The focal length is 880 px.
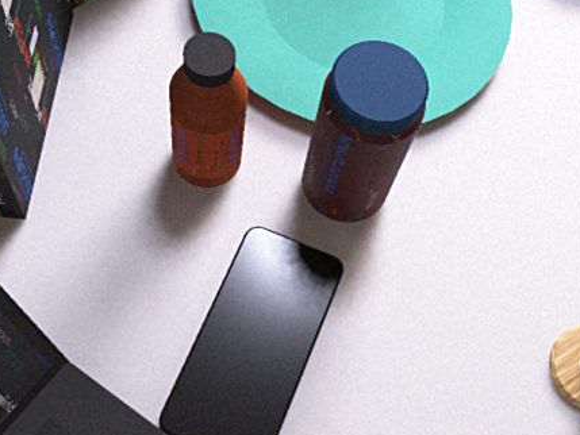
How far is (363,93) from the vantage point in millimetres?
497

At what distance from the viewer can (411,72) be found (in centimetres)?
50.6

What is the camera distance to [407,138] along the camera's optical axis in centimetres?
51.4

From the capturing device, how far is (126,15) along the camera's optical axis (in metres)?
0.67

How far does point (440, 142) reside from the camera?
2.142 ft

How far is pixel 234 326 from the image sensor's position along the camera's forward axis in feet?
1.89

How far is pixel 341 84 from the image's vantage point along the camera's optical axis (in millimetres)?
498

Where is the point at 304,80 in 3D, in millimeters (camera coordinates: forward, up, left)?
(651, 101, -11)

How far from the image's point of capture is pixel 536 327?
60.1 cm

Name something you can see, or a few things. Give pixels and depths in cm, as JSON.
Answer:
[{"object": "jar", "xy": [364, 129], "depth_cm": 49.9}, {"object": "bottle", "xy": [207, 111], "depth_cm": 53.1}]
